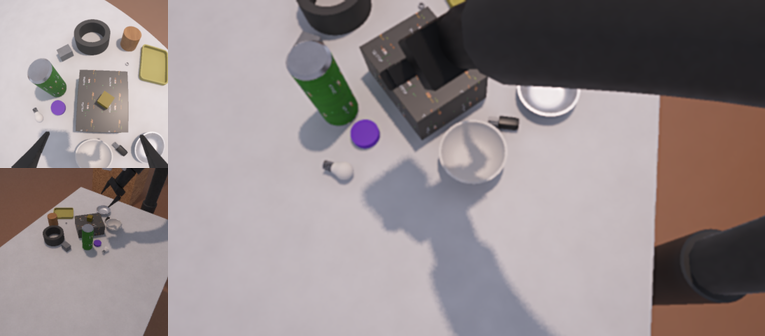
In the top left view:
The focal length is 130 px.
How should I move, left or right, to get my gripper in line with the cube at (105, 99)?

right

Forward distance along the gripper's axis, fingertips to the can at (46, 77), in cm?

9.8 centimeters

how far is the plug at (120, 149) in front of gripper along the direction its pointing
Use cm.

10.2 centimeters

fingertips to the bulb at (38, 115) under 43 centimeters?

yes

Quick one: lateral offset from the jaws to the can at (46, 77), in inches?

left: 3.5 inches

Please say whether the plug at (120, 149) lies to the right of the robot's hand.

yes

